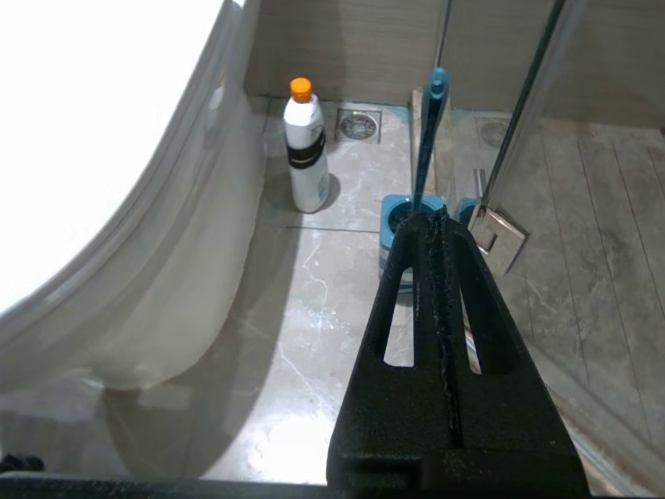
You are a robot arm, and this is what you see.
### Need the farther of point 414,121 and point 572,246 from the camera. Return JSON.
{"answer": "point 414,121"}

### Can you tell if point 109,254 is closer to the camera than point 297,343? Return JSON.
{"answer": true}

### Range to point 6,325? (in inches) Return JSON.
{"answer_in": 14.6}

